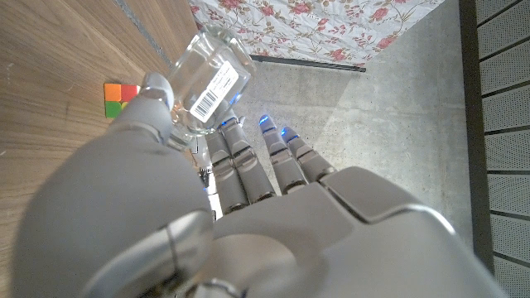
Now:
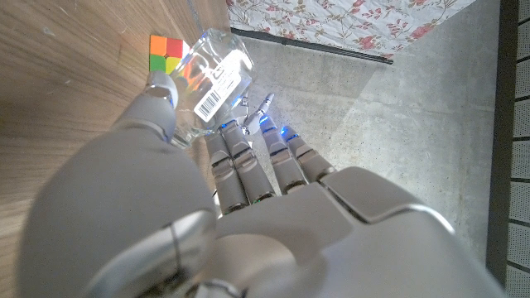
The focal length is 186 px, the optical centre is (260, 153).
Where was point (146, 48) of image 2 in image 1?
[100, 97]
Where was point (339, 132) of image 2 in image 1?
[320, 141]
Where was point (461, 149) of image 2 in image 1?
[439, 147]
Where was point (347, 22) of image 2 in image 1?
[316, 39]
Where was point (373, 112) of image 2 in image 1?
[352, 119]
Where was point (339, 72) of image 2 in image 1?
[316, 83]
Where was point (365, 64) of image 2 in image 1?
[340, 73]
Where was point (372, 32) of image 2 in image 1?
[341, 46]
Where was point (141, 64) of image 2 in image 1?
[95, 114]
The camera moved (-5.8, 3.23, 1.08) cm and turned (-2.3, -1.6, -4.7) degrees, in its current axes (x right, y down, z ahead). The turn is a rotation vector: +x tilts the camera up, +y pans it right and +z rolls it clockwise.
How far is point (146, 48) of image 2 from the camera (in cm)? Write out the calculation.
In image 1: (100, 97)
Lens distortion: small, but non-square pixels can throw off triangulation
Estimated depth ≈ 26.8 cm
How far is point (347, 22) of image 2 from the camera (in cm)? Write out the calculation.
In image 1: (316, 39)
Lens distortion: small, but non-square pixels can throw off triangulation
Estimated depth ≈ 76.4 cm
